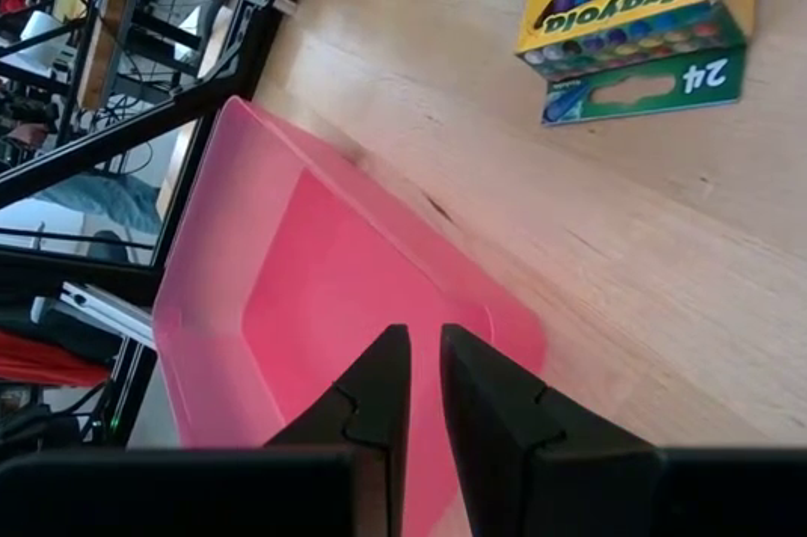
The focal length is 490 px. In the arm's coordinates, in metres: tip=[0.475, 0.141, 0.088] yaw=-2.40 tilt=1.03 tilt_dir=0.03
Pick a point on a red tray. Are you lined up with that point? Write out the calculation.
Red tray: pixel (341, 297)
Going straight down, the gripper lands at: (633, 357)
Offset right in the picture ≈ -0.170 m
Offset up in the picture ≈ 0.041 m
Picture right, in the arm's axes = (cos(yaw), sin(yaw)) = (cos(-2.40), sin(-2.40)) = (-0.737, -0.675)
Picture up, in the arm's axes = (-sin(yaw), cos(yaw)) = (0.675, -0.737)
Move = offset right × picture right + offset up × picture up = -0.170 × (-0.737, -0.675) + 0.041 × (0.675, -0.737) = (0.153, 0.085) m
Goal = tip + move = (0.475, 0.141) + (0.153, 0.085) = (0.628, 0.226) m
Length of the move = √(0.153² + 0.085²) = 0.175 m
Lined up (within 0.02 m)? 0.175 ≥ 0.02, so no
